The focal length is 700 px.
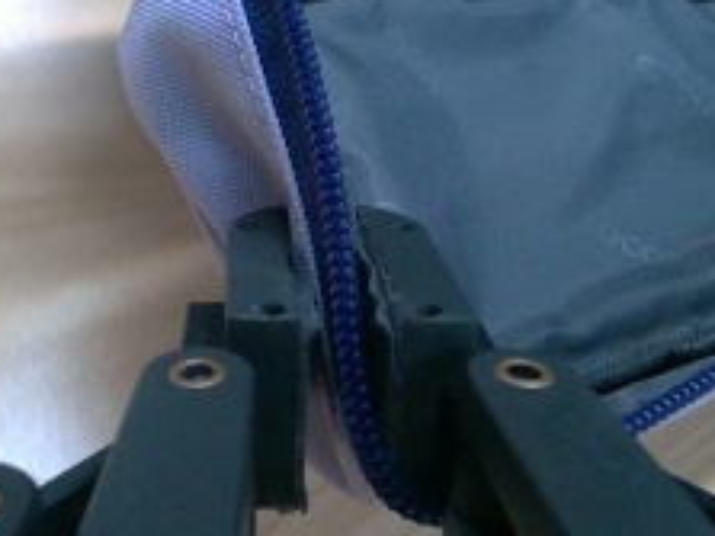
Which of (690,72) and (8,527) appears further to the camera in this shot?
(690,72)

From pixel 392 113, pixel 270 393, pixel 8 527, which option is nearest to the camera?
pixel 8 527

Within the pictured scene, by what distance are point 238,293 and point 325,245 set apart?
0.01m

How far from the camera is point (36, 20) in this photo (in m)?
0.22

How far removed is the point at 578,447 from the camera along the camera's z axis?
0.07 meters

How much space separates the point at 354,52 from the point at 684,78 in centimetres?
9.3

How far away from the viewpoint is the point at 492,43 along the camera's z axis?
6.16 inches

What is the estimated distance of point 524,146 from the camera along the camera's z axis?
0.14 m

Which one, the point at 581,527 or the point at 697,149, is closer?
the point at 581,527

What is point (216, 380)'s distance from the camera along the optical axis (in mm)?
69

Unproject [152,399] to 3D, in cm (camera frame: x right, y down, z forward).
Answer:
(-2.0, 1.3, 6.6)

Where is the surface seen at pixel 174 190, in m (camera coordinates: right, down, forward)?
(-0.056, -0.023, 0.206)

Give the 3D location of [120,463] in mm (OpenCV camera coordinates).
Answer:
(-20, 17, 58)

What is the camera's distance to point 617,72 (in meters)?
0.17

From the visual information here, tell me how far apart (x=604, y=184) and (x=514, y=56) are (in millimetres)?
34

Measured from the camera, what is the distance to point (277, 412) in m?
0.08

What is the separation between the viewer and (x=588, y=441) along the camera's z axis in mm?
66

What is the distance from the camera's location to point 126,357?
0.17m

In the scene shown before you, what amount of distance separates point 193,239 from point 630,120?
0.12 m

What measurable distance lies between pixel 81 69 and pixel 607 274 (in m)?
0.17

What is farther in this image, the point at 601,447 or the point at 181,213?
the point at 181,213

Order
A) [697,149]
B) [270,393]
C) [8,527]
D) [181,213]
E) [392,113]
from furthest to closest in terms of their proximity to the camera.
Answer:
1. [181,213]
2. [697,149]
3. [392,113]
4. [270,393]
5. [8,527]

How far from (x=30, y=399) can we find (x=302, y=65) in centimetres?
11.6
